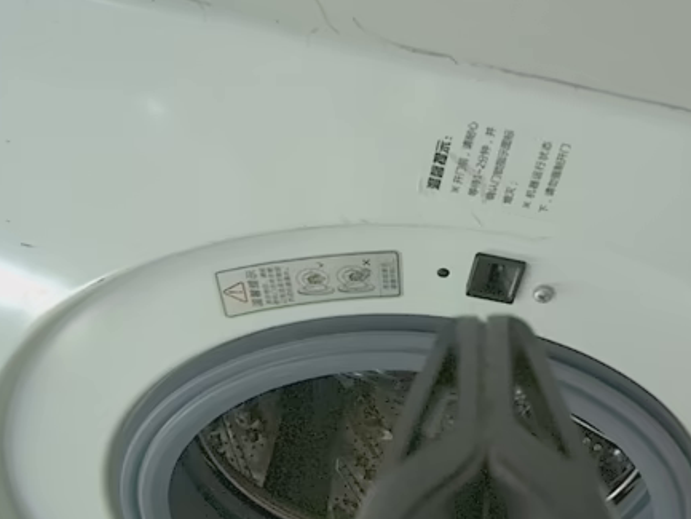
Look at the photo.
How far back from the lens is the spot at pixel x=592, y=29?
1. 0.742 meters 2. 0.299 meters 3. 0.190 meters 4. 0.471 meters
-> 2. 0.299 meters
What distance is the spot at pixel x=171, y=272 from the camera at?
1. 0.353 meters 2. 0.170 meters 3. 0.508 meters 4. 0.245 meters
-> 1. 0.353 meters
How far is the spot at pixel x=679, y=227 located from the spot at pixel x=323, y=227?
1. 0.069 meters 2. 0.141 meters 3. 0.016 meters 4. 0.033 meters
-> 2. 0.141 meters
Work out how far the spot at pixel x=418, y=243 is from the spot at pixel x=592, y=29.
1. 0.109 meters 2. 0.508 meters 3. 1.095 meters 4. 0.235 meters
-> 1. 0.109 meters
